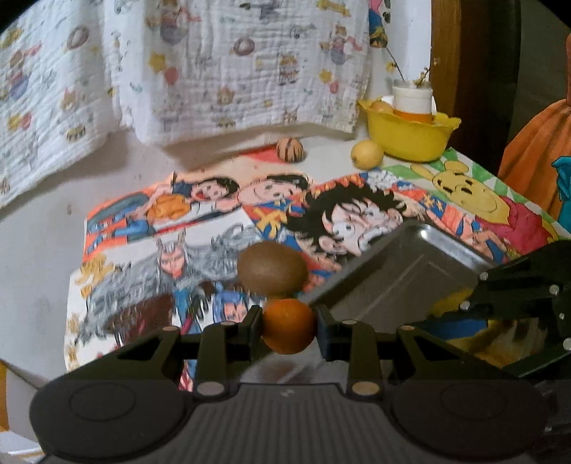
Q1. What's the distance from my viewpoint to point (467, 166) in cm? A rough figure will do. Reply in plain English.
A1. As far as I can tell, point (467, 166) is 47cm from the camera.

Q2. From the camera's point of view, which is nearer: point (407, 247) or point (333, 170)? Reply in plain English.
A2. Weighing point (407, 247) against point (333, 170) for camera distance, the nearer is point (407, 247).

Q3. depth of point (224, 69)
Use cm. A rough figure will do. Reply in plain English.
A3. The estimated depth of point (224, 69) from the camera is 34cm.

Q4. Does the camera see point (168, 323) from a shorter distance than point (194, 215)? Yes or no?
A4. yes

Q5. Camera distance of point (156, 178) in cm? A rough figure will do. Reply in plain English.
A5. The camera sees point (156, 178) at a depth of 42cm.

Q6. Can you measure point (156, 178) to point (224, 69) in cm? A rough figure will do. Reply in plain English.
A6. Point (156, 178) and point (224, 69) sit about 22cm from each other.

